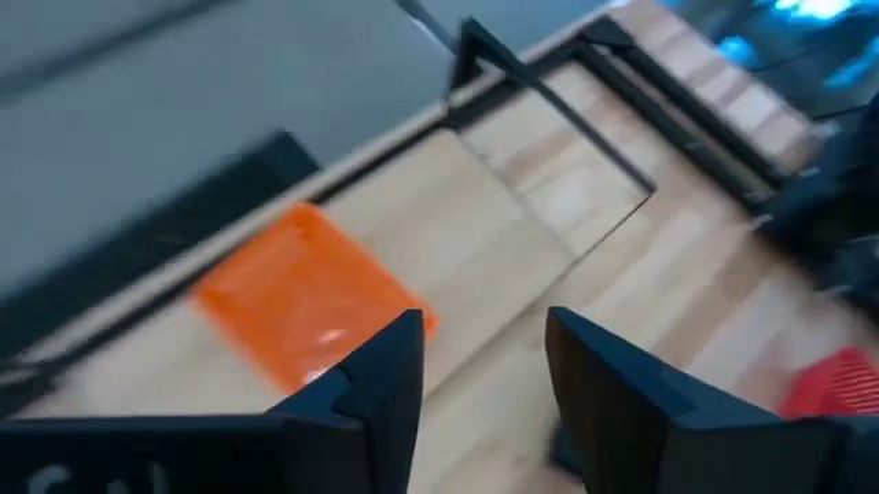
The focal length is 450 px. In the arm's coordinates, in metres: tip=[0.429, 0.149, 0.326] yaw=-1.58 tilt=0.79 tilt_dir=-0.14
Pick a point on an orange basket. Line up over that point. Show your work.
Orange basket: pixel (300, 297)
Spot straight below the gripper: (409, 422)
Gap right in the image ≈ -0.104 m
Gap up in the image ≈ 0.102 m
Image right, in the arm's axes = (cos(yaw), sin(yaw)) = (cos(-1.58), sin(-1.58)) = (-0.009, -1.000)
Image up, in the arm's axes = (-sin(yaw), cos(yaw)) = (1.000, -0.009)
Move = gap right · image right + gap up · image up = -0.104 · (-0.009, -1.000) + 0.102 · (1.000, -0.009) = (0.103, 0.103) m
Target = tip + move = (0.429, 0.149) + (0.103, 0.103) = (0.532, 0.252) m
Length of the move = √(0.103² + 0.103²) = 0.146 m
Lined up to begin with (within 0.02 m)? 0.146 ≥ 0.02, so no
